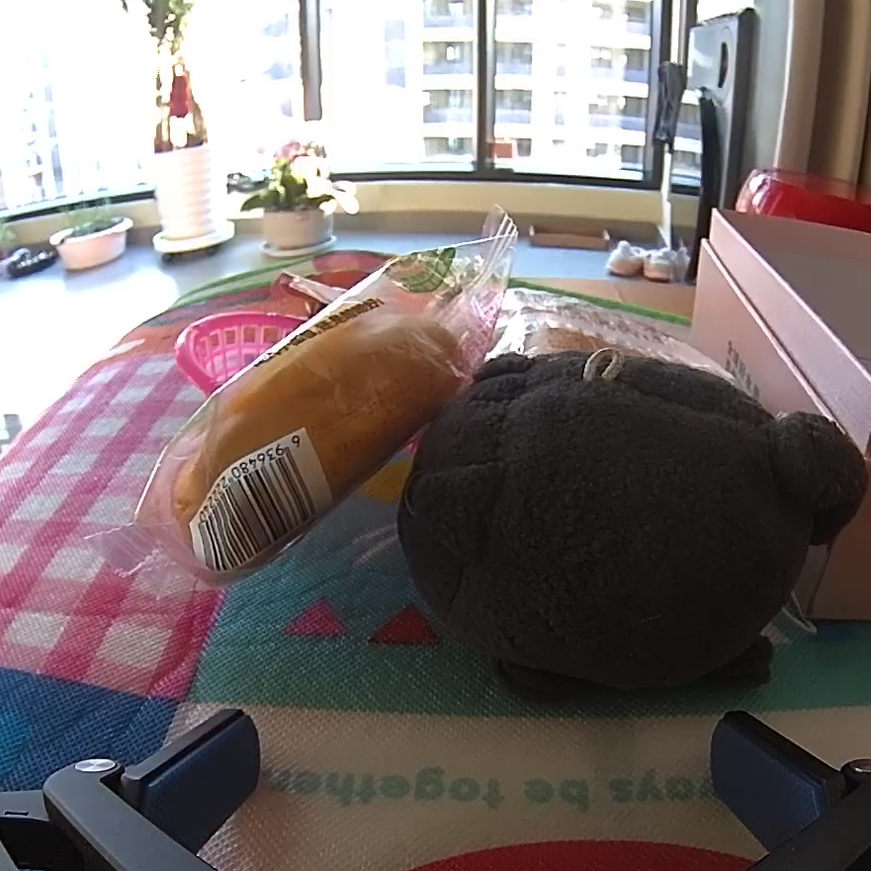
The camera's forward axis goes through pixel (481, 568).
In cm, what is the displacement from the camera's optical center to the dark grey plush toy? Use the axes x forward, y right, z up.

(13.2, 2.3, 0.5)

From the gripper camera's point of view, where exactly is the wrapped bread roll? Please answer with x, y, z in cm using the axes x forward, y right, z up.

(14.1, -3.0, 2.5)

